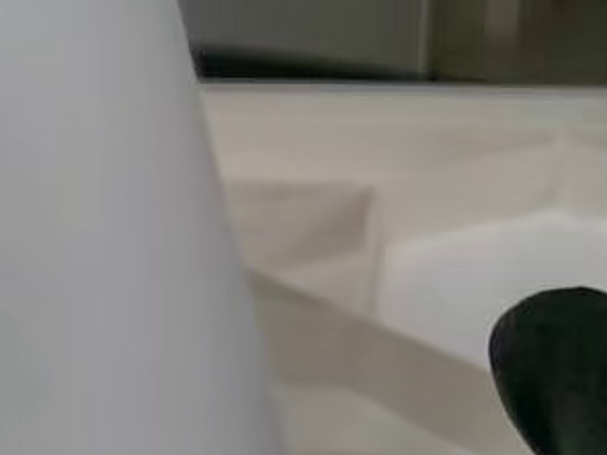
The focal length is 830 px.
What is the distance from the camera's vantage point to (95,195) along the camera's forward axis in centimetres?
6.0

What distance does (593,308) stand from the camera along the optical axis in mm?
94

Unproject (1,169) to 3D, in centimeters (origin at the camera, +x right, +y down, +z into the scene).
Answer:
(-2.1, -0.4, 5.5)

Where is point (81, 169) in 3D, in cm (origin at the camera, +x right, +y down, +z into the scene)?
(-1.6, -0.4, 5.9)

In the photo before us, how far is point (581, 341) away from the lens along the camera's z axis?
88 millimetres

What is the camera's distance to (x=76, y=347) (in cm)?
5.7

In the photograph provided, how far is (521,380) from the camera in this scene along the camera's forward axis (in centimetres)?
9.5

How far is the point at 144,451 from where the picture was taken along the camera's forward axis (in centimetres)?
5.9

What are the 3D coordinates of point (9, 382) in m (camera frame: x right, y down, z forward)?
(-0.020, 0.011, 0.054)

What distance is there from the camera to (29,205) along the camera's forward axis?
5.6 cm

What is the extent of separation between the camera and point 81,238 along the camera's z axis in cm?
5.8

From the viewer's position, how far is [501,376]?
0.099 meters
